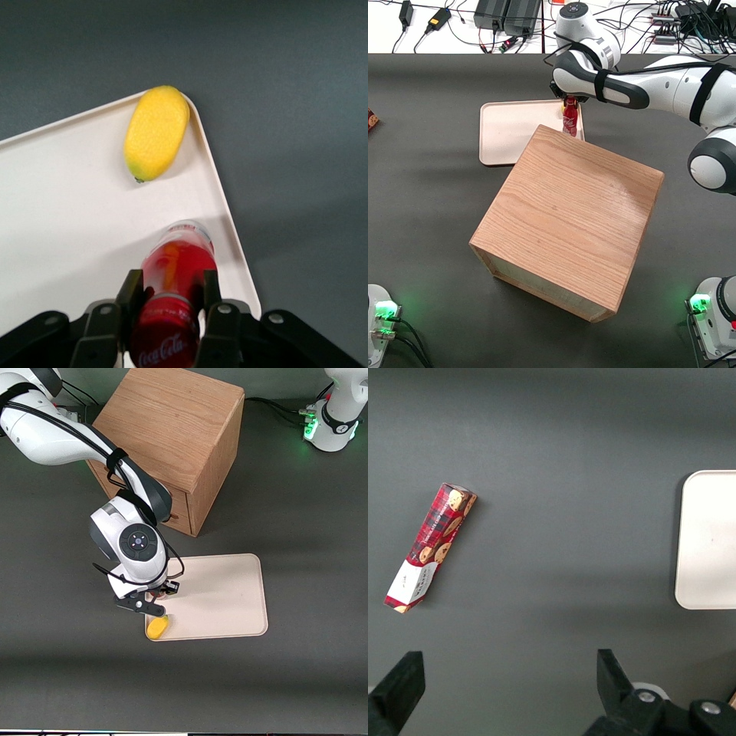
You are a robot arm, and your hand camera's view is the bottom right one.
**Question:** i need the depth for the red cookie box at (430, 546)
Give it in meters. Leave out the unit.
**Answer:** 0.467

